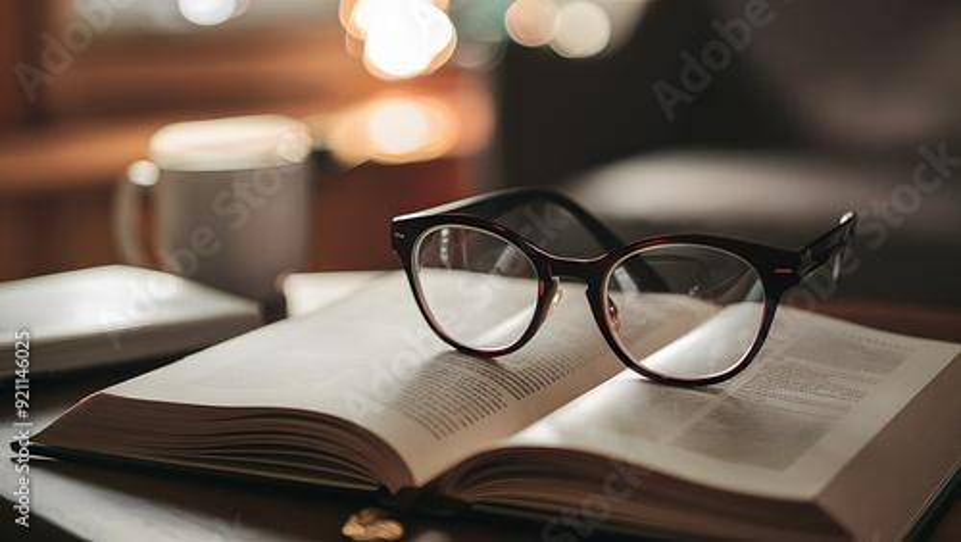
[request] Could you estimate how far the glasses lens at (x=685, y=310) is from the camera? Round it.
[reply] 0.58 metres from the camera.
[request] So which is further, the eyeglasses at (x=619, y=281) or the surface at (x=694, y=464)?
[reply] My answer is the eyeglasses at (x=619, y=281).
[request] What is the distance between the camera and the dark tortoiseshell glasses frame at (x=600, y=266)? Round it.
[reply] I'd say 0.54 metres.
[request] Tell me the distance from the viewpoint to the surface at (x=273, y=210). Round it.
[reply] The depth is 0.69 metres.
[request] I want to know how far the surface at (x=473, y=323) is from the camera. Round it.
[reply] 0.58 metres, roughly.
[request] How far away from the viewer does the surface at (x=706, y=245) sit? Round it.
[reply] Approximately 0.52 metres.
[request] How far apart, point to point, are the dark tortoiseshell glasses frame at (x=600, y=266) and the eyeglasses at (x=619, y=281)? Round it.
[reply] Straight line: 0.04 metres.
[request] Please determine how far apart the surface at (x=273, y=210) and the glasses lens at (x=685, y=310) are. Round it.
[reply] Estimated: 0.19 metres.
